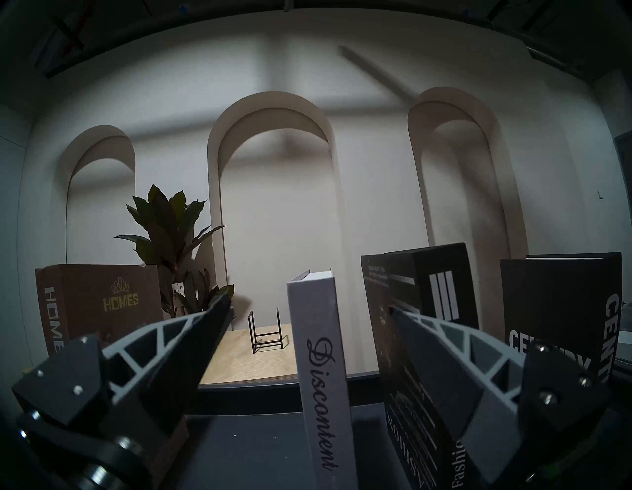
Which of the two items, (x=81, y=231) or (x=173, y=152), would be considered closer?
(x=173, y=152)

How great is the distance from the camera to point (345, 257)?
1594mm

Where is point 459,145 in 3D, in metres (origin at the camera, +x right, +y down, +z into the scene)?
(1.128, -0.771, 1.712)

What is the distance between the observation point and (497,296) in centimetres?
162.4

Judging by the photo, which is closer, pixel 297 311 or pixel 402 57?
pixel 297 311

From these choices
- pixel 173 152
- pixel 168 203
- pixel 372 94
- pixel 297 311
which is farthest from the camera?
pixel 372 94

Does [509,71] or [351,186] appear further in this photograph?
[509,71]

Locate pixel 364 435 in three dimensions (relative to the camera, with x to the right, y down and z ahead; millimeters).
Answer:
(72, 262, 301)

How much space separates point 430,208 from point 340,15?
1638 mm

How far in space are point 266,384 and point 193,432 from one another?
5.49 inches

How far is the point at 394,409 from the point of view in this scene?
0.25 m

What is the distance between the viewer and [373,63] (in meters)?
1.53

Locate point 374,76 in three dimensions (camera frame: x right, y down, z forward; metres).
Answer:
(0.425, -1.161, 1.523)

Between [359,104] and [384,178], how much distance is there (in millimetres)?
525

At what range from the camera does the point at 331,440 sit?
0.464ft

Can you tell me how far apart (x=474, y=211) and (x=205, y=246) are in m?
1.87

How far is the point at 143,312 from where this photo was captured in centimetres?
28.7

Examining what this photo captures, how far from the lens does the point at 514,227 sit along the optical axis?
158.1 centimetres

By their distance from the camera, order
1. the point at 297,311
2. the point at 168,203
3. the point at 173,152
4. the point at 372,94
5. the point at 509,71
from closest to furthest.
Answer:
the point at 297,311 → the point at 168,203 → the point at 173,152 → the point at 372,94 → the point at 509,71

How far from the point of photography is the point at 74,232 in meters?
1.51

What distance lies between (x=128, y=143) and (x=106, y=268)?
76.46 inches

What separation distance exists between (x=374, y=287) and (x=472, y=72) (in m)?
2.25

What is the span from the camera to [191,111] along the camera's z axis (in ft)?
4.74
